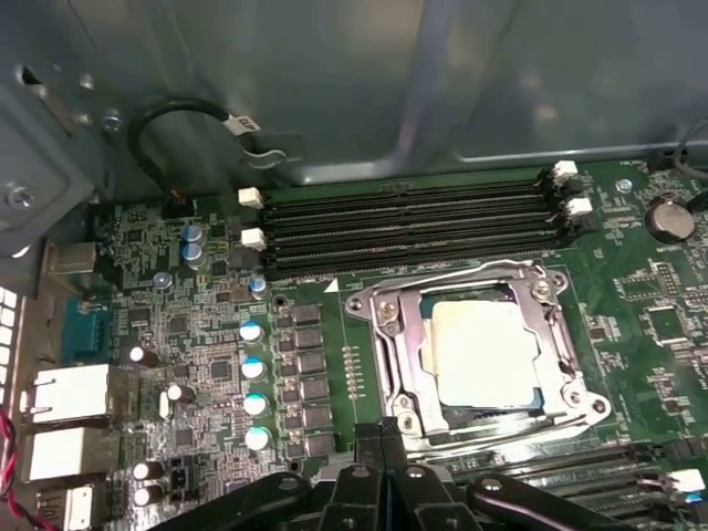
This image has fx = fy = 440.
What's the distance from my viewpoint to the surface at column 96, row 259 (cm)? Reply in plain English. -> In this image, the depth of the surface at column 96, row 259 is roughly 16.7 centimeters.
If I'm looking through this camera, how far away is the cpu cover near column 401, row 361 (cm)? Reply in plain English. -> The estimated depth of the cpu cover near column 401, row 361 from the camera is 17.8 centimeters.
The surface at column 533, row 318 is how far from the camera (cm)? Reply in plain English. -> From the viewpoint of this photo, the surface at column 533, row 318 is 18.6 centimeters away.
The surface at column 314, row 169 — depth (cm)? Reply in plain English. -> In this image, the depth of the surface at column 314, row 169 is roughly 20.9 centimeters.
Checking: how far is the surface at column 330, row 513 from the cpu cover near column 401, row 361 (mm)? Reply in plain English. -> Straight-line distance, the surface at column 330, row 513 to the cpu cover near column 401, row 361: 93 millimeters.
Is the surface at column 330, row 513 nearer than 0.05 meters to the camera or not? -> Nope.
